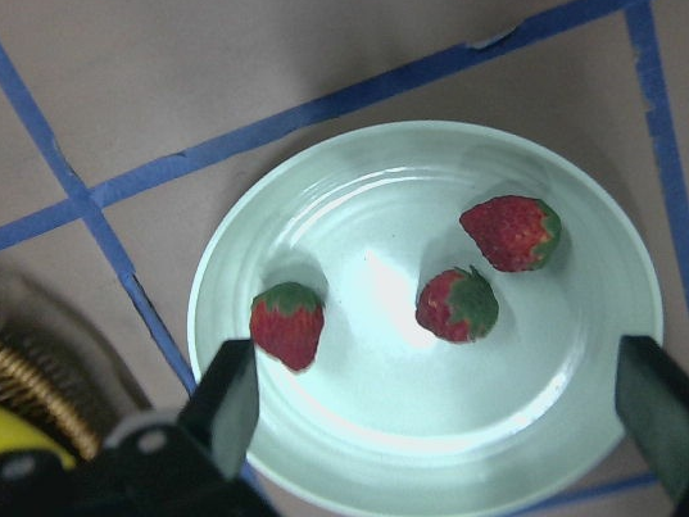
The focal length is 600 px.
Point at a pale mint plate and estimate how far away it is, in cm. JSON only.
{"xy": [403, 421], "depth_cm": 28.6}
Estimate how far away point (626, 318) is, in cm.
25.7
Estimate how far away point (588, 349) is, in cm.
26.7
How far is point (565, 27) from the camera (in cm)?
22.7
